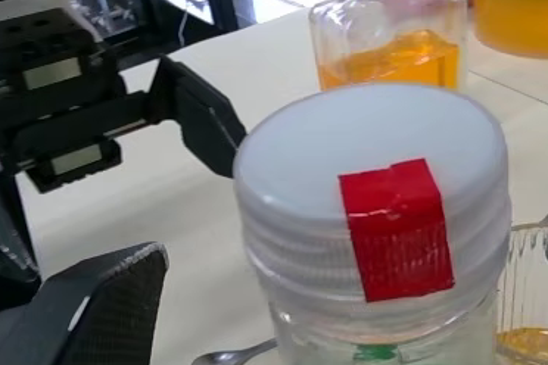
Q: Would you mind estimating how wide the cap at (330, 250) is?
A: 36 mm
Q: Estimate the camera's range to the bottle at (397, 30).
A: 367 mm
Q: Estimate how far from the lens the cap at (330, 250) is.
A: 69 mm
